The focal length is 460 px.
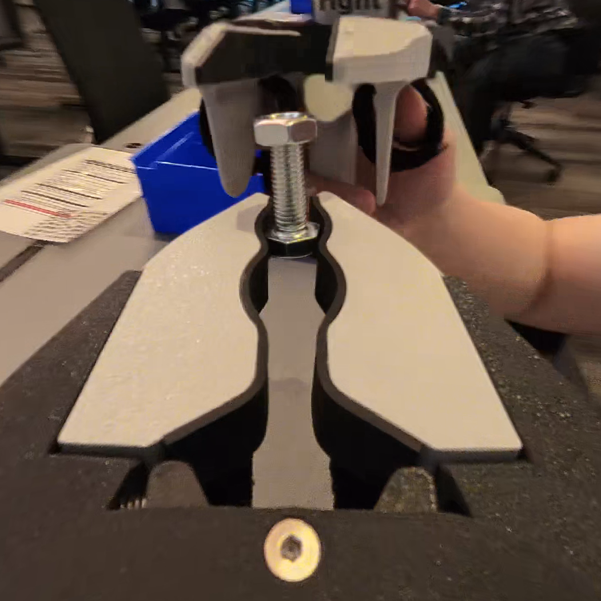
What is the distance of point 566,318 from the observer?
1.244 ft

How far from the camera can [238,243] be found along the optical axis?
10.2 centimetres

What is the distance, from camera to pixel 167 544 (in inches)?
2.15

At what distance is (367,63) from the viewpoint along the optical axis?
10.6cm

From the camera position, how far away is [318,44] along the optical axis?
183 millimetres

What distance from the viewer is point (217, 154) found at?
15.3cm

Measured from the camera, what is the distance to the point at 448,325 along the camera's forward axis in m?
0.086

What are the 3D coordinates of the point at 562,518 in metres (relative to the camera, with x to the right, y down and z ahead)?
(0.032, 0.025, 0.062)

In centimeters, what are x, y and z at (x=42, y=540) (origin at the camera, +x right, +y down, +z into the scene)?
(-3.0, 2.6, 5.8)

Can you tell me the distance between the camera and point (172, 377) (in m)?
0.076

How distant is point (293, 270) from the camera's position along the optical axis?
1.732 ft
